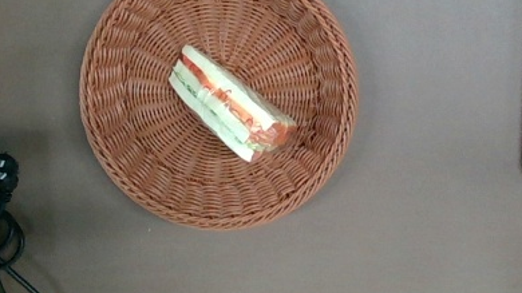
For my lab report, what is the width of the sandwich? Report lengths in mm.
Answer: 58
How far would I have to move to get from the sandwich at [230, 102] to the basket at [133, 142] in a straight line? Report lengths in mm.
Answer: 135
